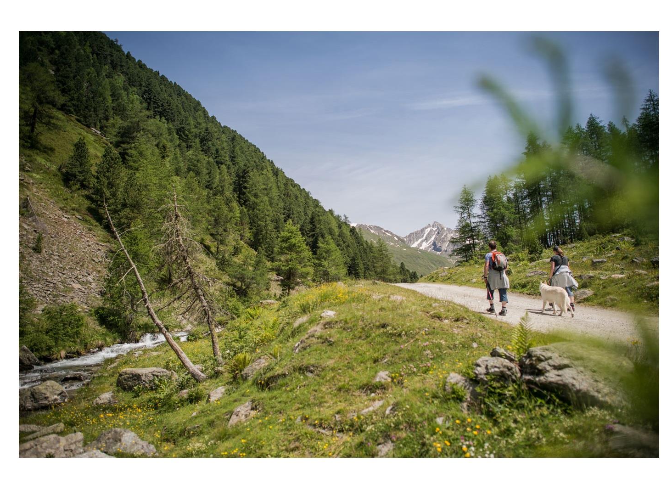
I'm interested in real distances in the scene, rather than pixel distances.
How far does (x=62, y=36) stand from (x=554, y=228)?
71687 mm

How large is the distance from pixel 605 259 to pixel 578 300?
5837 mm

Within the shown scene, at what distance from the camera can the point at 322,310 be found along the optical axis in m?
11.2

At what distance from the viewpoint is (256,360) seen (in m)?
9.71

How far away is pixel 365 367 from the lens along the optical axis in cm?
703

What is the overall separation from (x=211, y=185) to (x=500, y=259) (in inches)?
2365

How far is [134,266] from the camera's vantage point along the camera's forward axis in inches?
414

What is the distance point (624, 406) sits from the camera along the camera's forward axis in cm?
252

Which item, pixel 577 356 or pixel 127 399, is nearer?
pixel 577 356

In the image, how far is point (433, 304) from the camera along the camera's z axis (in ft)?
31.6

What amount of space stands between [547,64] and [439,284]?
21409mm

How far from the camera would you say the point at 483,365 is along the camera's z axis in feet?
15.9

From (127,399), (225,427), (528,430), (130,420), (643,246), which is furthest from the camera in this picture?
(127,399)

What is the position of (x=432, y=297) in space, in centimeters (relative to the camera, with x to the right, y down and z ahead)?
(383, 187, 1147)

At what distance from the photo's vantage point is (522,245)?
2091 millimetres

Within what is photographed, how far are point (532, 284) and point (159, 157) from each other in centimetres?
5316

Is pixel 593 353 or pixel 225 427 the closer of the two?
pixel 593 353

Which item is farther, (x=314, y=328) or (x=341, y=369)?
(x=314, y=328)

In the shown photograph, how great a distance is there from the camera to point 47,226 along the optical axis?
19.5 m

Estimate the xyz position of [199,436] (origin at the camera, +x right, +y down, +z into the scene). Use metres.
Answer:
(-2.74, 3.96, 6.84)

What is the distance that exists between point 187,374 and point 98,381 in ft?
16.9

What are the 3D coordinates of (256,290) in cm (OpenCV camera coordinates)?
(-704, 412, 3102)

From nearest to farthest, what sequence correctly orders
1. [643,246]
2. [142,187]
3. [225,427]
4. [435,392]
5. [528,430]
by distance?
[643,246] < [528,430] < [435,392] < [225,427] < [142,187]
